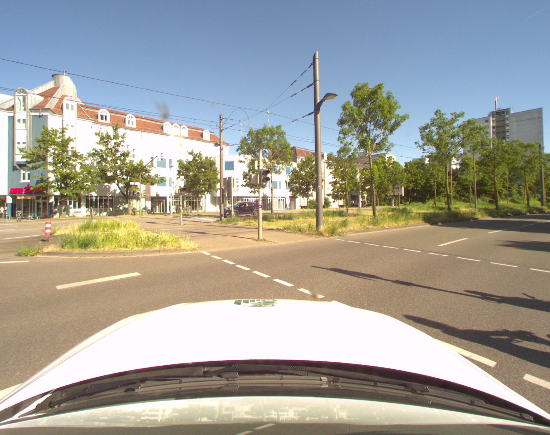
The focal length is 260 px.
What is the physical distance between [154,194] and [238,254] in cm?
4074

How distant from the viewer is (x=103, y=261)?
21.2 feet

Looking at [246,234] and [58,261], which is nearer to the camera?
[58,261]

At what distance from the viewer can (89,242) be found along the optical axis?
24.0 feet

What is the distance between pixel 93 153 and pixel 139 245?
3407 centimetres

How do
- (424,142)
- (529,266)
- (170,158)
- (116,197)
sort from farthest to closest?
1. (170,158)
2. (116,197)
3. (424,142)
4. (529,266)

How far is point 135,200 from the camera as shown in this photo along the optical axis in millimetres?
40829

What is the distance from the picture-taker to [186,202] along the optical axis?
47853mm

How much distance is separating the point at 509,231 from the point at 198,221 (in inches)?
785

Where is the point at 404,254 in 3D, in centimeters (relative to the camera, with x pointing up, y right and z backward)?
(-104, 366, -802)

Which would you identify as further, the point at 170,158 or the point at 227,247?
the point at 170,158

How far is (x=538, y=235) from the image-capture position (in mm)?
13018

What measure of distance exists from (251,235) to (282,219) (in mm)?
9676

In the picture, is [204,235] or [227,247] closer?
[227,247]

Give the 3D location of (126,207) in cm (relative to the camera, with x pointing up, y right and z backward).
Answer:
(151, -2382, -3988)

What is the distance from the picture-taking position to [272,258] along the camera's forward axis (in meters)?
7.23

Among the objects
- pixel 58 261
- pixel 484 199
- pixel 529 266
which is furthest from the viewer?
pixel 484 199

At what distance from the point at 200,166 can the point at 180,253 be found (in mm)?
31281

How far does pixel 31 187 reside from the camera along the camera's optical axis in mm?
30568

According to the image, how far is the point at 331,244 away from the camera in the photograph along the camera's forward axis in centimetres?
964

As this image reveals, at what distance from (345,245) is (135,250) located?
678 cm

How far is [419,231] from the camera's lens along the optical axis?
13964 millimetres

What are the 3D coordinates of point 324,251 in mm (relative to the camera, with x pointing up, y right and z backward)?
(-1012, 1460, -8249)
